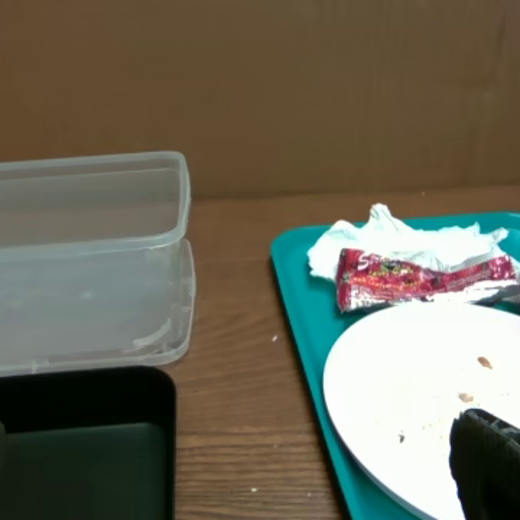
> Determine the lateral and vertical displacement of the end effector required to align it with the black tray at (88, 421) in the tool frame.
Left: 9.1 centimetres; down: 15.2 centimetres.
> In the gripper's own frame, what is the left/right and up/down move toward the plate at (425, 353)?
Right: 13.9 centimetres; down: 13.3 centimetres.
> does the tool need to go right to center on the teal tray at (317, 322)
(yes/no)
Yes.
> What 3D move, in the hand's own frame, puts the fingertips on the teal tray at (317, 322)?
Right: 6.9 centimetres; down: 14.0 centimetres; forward: 25.0 centimetres.
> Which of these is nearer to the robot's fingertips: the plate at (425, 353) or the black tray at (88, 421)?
The black tray.
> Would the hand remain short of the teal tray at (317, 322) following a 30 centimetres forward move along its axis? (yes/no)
No.
